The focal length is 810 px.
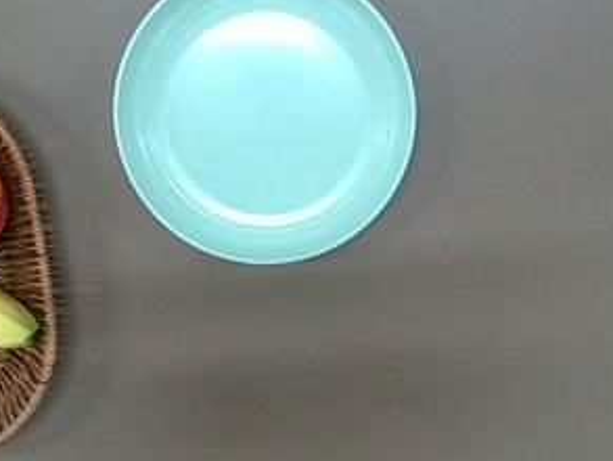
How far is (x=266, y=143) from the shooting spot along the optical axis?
55.1 centimetres

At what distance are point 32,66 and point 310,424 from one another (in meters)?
0.320

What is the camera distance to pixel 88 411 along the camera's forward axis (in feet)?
1.941

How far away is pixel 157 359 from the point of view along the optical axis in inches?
22.98

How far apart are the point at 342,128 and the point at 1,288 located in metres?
0.262

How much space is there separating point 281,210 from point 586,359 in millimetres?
239

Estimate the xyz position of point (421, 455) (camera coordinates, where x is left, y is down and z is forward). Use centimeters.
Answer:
(-8.2, 16.2, 59.3)

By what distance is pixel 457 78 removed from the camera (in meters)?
0.547

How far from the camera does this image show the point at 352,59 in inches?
21.23

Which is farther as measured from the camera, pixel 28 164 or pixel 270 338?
pixel 270 338

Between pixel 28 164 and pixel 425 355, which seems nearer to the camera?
pixel 28 164

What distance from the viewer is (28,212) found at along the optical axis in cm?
53.6

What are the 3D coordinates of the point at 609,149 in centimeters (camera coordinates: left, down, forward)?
(-20.5, -5.5, 55.4)

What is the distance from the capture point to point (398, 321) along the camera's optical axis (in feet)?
1.892

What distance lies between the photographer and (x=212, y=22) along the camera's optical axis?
0.536 m

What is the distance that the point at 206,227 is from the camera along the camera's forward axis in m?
0.551

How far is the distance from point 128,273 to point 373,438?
212 millimetres

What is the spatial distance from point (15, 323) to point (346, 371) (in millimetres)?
231

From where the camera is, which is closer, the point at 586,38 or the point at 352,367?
the point at 586,38

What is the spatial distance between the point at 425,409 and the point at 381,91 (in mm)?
228

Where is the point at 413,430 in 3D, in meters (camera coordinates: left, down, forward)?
(-0.076, 0.143, 0.590)
